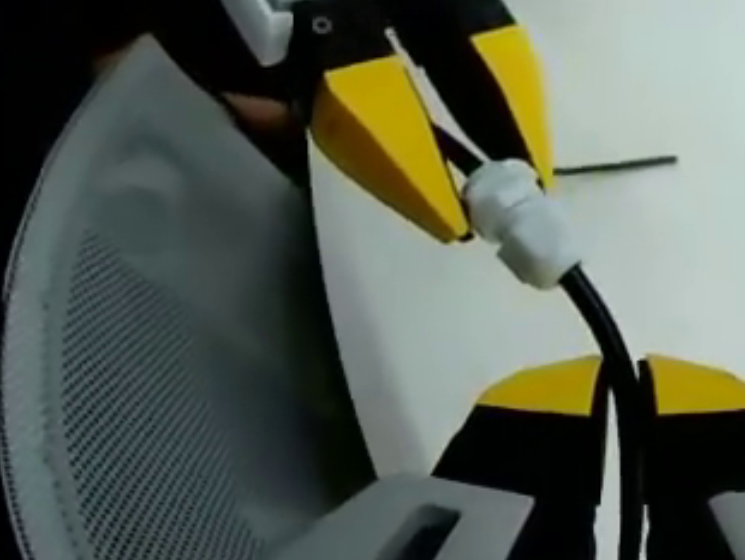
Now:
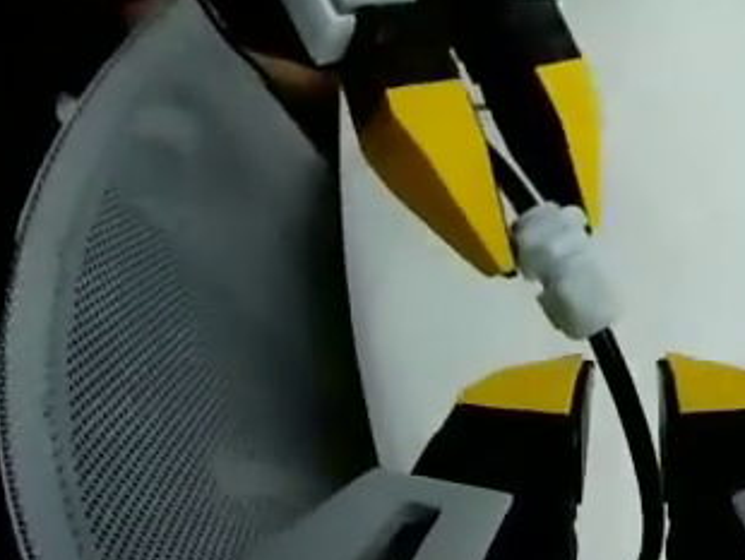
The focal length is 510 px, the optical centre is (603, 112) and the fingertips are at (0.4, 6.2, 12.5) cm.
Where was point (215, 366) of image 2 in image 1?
[205, 392]
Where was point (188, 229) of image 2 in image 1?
[169, 272]
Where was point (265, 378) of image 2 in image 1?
[256, 406]
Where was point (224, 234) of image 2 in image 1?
[206, 276]
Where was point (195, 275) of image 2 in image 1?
[181, 315]
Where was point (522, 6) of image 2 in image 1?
out of view
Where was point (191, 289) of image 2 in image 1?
[177, 325]
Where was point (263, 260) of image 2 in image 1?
[244, 297]
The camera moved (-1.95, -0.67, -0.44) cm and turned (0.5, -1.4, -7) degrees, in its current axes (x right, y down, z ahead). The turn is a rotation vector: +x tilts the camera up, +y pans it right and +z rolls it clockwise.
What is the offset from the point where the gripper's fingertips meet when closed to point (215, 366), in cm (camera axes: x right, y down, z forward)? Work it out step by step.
Match in image 1: (205, 392)
Lens distortion: too large to triangulate
Depth by eye: about 17.9 cm
Right of the camera: about -19.8 cm
Down from the camera: about 13.0 cm
From the fingertips = (right, down, depth) - fingertips = (-19.8, 13.0, 17.9) - (0.4, 6.2, 12.5) = (-20.2, 6.8, 5.4) cm
Between the fingers? no
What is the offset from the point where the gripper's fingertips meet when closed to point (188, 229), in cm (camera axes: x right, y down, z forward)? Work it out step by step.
Match in image 1: (169, 272)
Lens distortion: too large to triangulate
Depth by eye: about 20.3 cm
Right of the camera: about -22.5 cm
Down from the camera: about 6.3 cm
From the fingertips = (right, down, depth) - fingertips = (-22.5, 6.3, 20.3) - (0.4, 6.2, 12.5) = (-22.9, 0.1, 7.8) cm
Between the fingers? no
